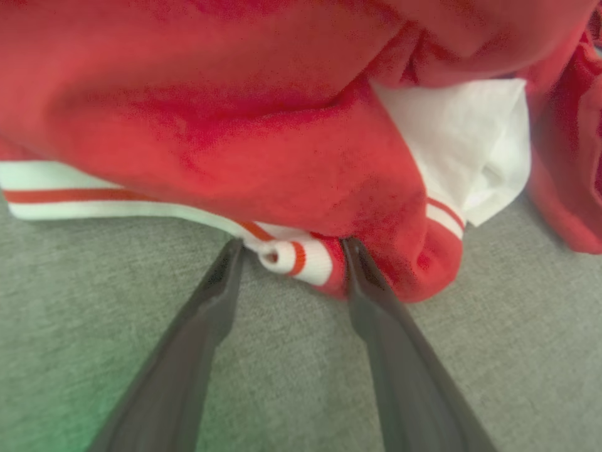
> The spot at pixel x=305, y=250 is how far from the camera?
85 millimetres.
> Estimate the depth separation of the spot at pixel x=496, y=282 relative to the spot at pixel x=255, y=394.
33 millimetres.
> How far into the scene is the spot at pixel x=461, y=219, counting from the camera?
107 millimetres.
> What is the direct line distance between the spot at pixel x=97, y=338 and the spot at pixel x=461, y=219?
115 millimetres.
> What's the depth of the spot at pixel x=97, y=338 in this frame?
69 millimetres.
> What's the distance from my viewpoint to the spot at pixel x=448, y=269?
95 millimetres.
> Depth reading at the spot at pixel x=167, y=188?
73 millimetres.
